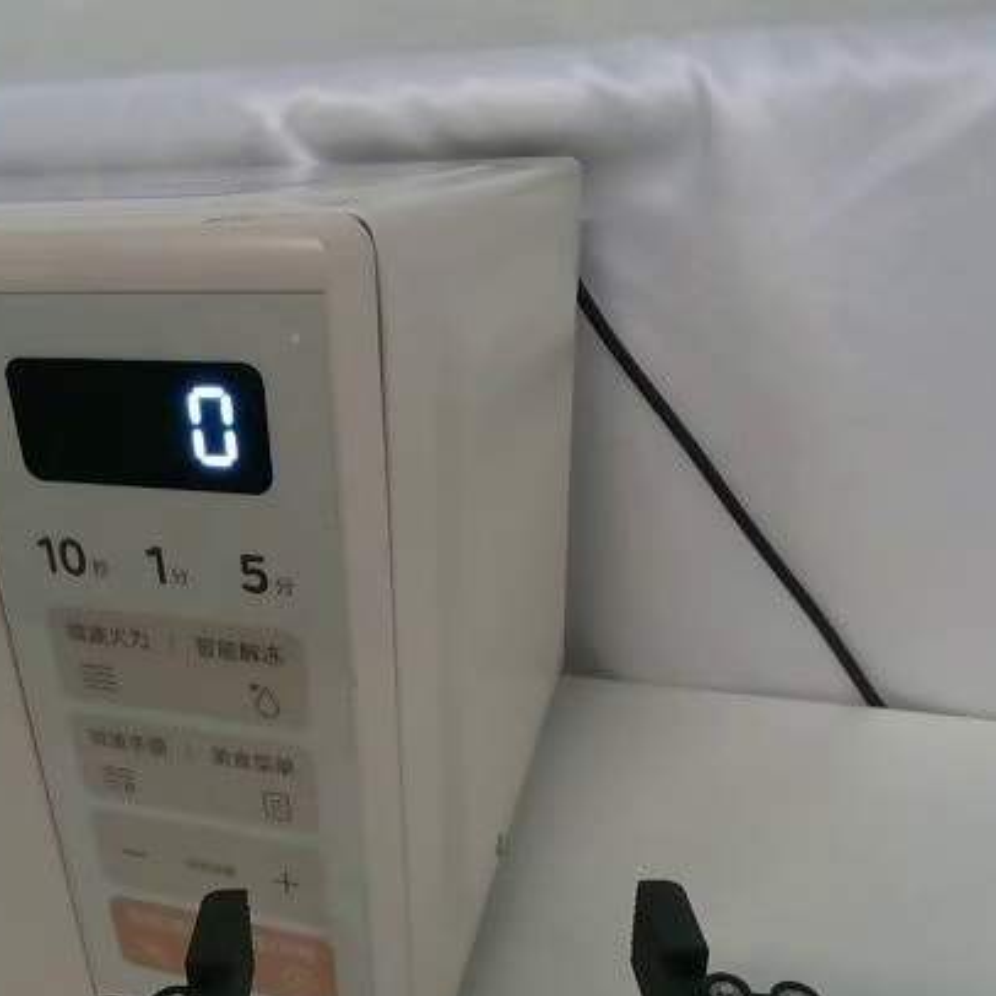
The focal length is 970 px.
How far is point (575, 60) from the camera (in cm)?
38.4
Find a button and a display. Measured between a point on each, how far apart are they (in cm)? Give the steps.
Button: pixel (182, 859), depth ≈ 21.8 cm
Display: pixel (116, 423), depth ≈ 17.4 cm
Offset across the image ≈ 9.1 cm
Depth offset = 21.8 - 17.4 = 4.4 cm
Total distance = √(offset across the image² + depth offset²) = √(9.1² + 4.4²) = 10.1 cm
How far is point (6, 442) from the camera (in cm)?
18.3
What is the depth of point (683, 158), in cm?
38.3
